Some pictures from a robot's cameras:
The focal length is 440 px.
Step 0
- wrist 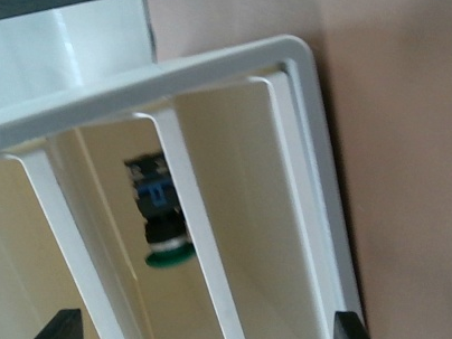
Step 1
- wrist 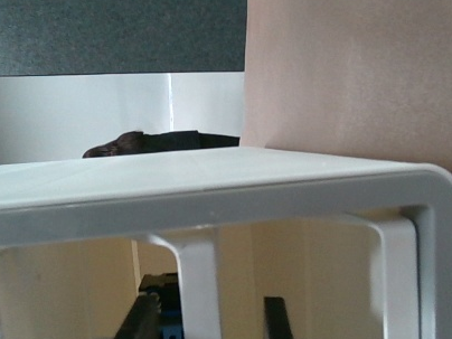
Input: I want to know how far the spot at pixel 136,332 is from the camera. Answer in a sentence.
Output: From the viewpoint of this photo, the spot at pixel 136,332 is 13.9 cm away.
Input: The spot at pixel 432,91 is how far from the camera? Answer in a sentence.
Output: The distance between the lens and the spot at pixel 432,91 is 16.5 cm.
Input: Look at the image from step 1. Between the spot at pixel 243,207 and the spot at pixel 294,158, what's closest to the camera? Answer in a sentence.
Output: For the spot at pixel 243,207 versus the spot at pixel 294,158, closer to the camera is the spot at pixel 243,207.
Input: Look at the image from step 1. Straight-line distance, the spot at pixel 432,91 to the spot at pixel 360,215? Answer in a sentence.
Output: The Euclidean distance from the spot at pixel 432,91 to the spot at pixel 360,215 measures 6.2 cm.
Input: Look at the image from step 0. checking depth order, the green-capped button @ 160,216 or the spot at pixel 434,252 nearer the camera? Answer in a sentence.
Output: Of the green-capped button @ 160,216 and the spot at pixel 434,252, the camera is closer to the spot at pixel 434,252.
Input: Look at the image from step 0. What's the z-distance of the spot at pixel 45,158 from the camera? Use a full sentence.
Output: The distance between the camera and the spot at pixel 45,158 comes out to 21.2 cm.
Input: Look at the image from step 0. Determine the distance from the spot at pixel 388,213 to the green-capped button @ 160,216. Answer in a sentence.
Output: The spot at pixel 388,213 and the green-capped button @ 160,216 are 15.0 cm apart.
